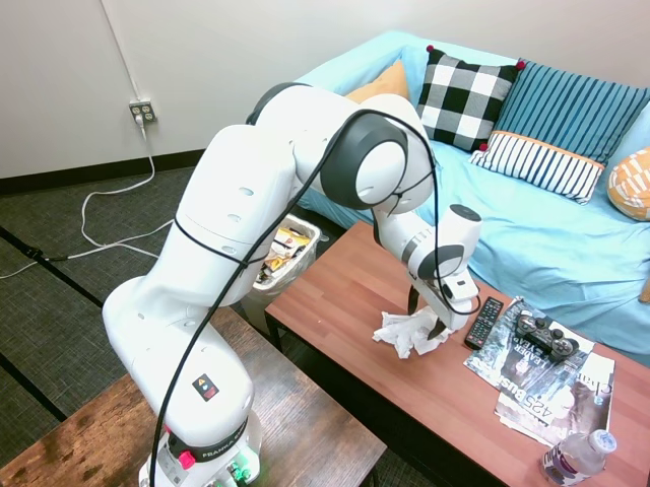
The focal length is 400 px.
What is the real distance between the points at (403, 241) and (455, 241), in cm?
9.8
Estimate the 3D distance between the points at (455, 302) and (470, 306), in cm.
3.9
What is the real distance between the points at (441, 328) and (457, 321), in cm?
8.5
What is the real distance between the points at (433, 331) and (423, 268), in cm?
25.8
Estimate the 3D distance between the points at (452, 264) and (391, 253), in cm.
12.1
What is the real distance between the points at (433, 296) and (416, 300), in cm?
9.1
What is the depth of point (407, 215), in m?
0.804
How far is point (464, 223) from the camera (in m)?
0.762
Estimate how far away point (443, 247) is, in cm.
74.0
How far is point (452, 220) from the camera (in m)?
0.767
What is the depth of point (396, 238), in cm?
78.7
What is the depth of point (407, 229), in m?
0.779
